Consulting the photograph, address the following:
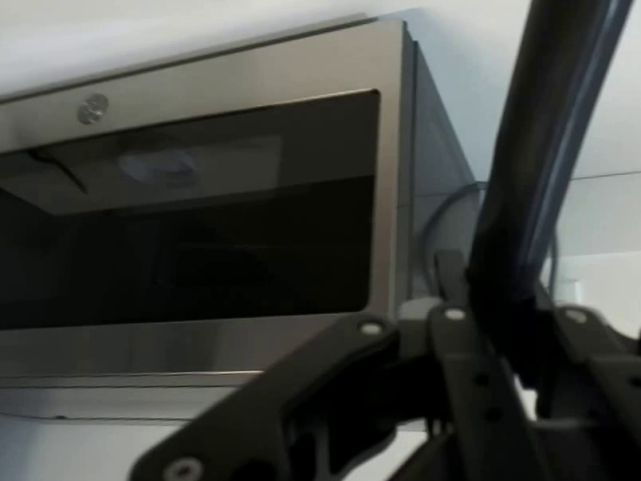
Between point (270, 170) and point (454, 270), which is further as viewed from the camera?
point (270, 170)

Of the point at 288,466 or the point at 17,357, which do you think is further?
the point at 17,357

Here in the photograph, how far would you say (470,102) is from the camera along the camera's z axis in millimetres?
570

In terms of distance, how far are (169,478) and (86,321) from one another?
413mm

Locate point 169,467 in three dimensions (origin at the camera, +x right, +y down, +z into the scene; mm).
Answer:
(-21, 32, 86)

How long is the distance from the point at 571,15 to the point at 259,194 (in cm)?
35.6

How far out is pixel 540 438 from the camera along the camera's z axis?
89mm

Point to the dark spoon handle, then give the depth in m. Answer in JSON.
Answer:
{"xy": [561, 117], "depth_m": 0.107}

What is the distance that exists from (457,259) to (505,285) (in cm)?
2.4

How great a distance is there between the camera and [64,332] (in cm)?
46.8

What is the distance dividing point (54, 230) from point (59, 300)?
0.071 meters

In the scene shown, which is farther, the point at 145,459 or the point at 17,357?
the point at 17,357

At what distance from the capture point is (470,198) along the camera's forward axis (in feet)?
2.045

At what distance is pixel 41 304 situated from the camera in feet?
1.626

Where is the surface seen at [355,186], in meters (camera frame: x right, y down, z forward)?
(0.025, -0.038, 0.405)

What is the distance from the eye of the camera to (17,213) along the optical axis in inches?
21.92

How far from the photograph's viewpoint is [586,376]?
98 millimetres

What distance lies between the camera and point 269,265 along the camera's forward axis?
0.411 metres
